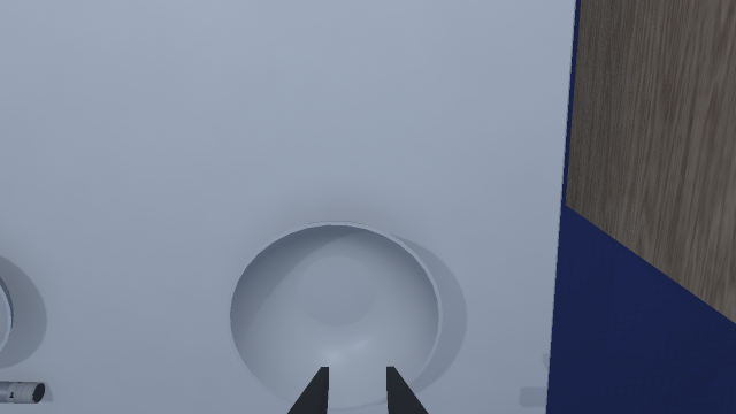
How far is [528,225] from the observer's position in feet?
1.350

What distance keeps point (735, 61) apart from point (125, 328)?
2.500ft

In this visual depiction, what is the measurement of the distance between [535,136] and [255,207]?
0.776ft

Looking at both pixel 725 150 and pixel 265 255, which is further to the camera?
pixel 725 150

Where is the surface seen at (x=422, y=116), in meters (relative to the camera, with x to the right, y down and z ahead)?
(0.043, -0.072, 0.380)

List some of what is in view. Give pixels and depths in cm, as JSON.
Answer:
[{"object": "battery", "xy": [21, 392], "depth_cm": 42.5}]

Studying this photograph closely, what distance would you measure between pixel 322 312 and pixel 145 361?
17.2cm

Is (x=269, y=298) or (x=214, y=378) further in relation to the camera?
(x=214, y=378)

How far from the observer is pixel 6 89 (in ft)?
1.188

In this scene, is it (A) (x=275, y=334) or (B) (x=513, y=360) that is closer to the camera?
(A) (x=275, y=334)

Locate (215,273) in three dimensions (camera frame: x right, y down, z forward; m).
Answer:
(-0.132, 0.057, 0.415)

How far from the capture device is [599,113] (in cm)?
94.5

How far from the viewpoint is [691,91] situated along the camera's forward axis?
685 millimetres

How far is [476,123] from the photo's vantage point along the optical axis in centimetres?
38.3

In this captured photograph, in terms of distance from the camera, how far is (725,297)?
64.6 centimetres

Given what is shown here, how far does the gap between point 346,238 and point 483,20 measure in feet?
0.657

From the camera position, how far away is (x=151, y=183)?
0.388 meters

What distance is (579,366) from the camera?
50.01 inches
